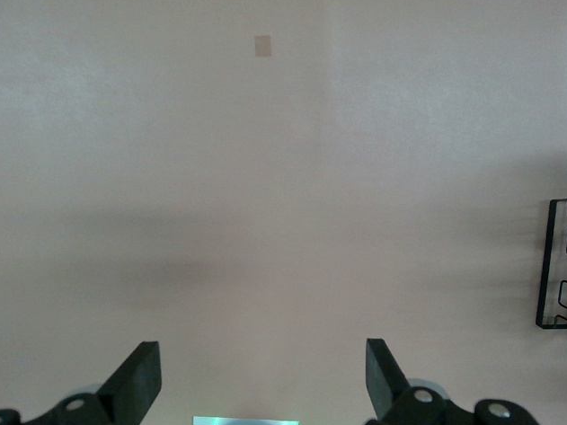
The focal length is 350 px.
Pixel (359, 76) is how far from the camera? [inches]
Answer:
20.8 inches.
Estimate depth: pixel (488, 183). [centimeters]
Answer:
55.6 centimeters.
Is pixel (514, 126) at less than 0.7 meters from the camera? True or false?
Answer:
True.
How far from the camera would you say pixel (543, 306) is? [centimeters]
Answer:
58.8 centimeters.
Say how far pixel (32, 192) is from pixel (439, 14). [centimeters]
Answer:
68.8 centimeters.
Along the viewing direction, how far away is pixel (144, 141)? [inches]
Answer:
21.5 inches.
